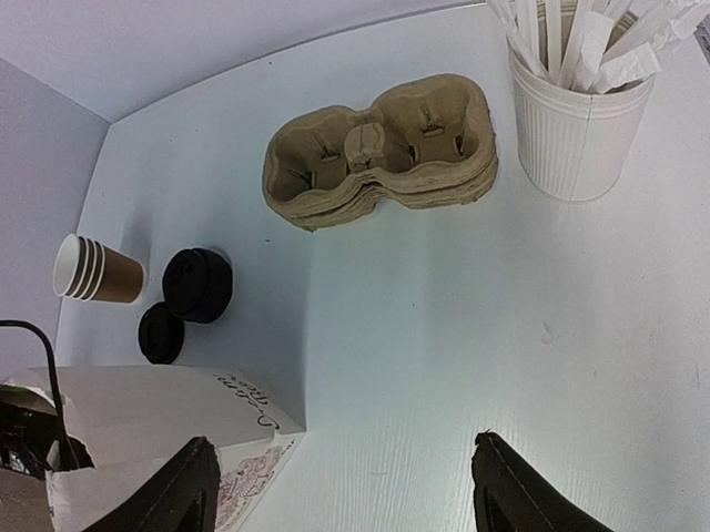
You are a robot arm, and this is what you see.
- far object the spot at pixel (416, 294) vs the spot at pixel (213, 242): the spot at pixel (213, 242)
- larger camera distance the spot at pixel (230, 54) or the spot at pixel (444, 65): the spot at pixel (230, 54)
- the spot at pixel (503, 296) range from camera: 31.6 centimeters
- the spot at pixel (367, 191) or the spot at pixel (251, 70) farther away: the spot at pixel (251, 70)
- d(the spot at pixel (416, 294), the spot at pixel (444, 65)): 27.4 centimeters
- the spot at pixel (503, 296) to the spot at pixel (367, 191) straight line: 15.0 centimeters
